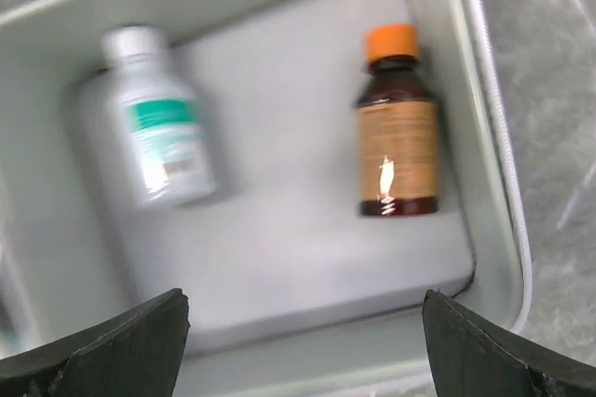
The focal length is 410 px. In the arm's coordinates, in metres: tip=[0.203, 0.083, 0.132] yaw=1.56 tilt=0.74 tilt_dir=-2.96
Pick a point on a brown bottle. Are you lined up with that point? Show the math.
Brown bottle: pixel (396, 107)
Where the gripper would land if lowered straight down: (344, 249)
Error right in the picture ≈ 0.031 m
Error up in the picture ≈ 0.080 m
Picture right, in the arm's axes = (cos(yaw), sin(yaw)) = (cos(1.56), sin(1.56)) = (0.011, 1.000)
Picture up, in the arm's axes = (-sin(yaw), cos(yaw)) = (-1.000, 0.011)
Move = error right * picture right + error up * picture up = 0.031 * (0.011, 1.000) + 0.080 * (-1.000, 0.011) = (-0.080, 0.032) m
Goal = tip + move = (0.203, 0.083) + (-0.080, 0.032) = (0.123, 0.115) m
Distance to move = sqrt((-0.080)^2 + 0.032^2) = 0.086 m
Lined up (within 0.02 m)? 0.086 >= 0.02, so no
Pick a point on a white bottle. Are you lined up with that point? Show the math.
White bottle: pixel (155, 107)
Where the gripper would land if lowered straight down: (344, 249)
Error right in the picture ≈ -0.101 m
Error up in the picture ≈ 0.084 m
Picture right, in the arm's axes = (cos(yaw), sin(yaw)) = (cos(1.56), sin(1.56)) = (0.011, 1.000)
Picture up, in the arm's axes = (-sin(yaw), cos(yaw)) = (-1.000, 0.011)
Move = error right * picture right + error up * picture up = -0.101 * (0.011, 1.000) + 0.084 * (-1.000, 0.011) = (-0.085, -0.100) m
Goal = tip + move = (0.203, 0.083) + (-0.085, -0.100) = (0.118, -0.017) m
Distance to move = sqrt((-0.085)^2 + (-0.100)^2) = 0.131 m
Lined up (within 0.02 m)? 0.131 >= 0.02, so no
